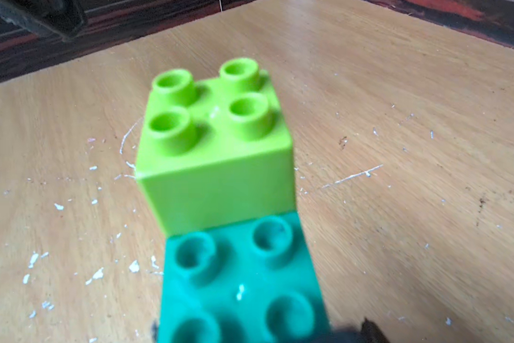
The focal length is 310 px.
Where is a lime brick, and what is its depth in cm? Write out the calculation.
Pixel: (214, 159)
Opposite edges: (136, 160), (287, 128)
Size in pixels = √((287 − 136)² + (160 − 128)²) = 154 px
Actual size ≈ 3.2 cm
Distance from the camera = focal length × actual size ÷ size in pixels = 310 × 3.2 ÷ 154 = 6.4 cm
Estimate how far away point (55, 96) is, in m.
0.43
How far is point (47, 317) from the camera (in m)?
0.21
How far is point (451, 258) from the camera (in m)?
0.20
